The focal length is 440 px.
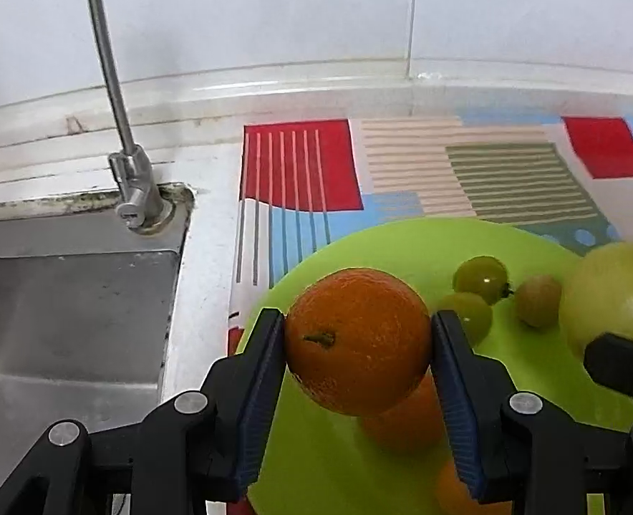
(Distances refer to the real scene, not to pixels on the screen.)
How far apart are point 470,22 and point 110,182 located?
1.105ft

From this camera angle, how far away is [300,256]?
0.265 meters

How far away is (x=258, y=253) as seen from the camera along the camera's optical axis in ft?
0.844

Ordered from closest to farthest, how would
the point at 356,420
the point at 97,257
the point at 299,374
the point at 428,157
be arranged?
1. the point at 299,374
2. the point at 356,420
3. the point at 97,257
4. the point at 428,157

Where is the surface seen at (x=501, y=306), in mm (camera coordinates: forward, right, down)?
(230, 103, 29)

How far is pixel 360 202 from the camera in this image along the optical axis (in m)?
0.305

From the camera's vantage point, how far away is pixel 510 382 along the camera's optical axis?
0.085 metres

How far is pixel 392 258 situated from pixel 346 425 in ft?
0.330

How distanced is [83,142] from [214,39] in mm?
155

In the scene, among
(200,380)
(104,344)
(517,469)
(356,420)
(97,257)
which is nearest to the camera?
(517,469)

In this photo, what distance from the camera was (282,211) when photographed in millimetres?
290

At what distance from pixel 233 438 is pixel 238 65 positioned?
1.083 feet

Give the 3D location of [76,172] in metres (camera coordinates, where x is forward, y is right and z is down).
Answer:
(0.352, -0.219, -0.070)

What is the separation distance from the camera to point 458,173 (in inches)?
12.70

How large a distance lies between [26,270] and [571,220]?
42.2cm

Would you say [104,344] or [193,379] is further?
[104,344]

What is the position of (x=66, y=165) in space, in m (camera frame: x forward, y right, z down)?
(0.358, -0.235, -0.078)

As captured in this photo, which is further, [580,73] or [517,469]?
[580,73]

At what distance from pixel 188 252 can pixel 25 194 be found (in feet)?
0.664

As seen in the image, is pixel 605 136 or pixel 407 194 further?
pixel 605 136

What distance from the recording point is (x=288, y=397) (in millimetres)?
192

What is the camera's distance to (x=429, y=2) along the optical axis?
1.005ft

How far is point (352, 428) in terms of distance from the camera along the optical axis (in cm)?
18.8
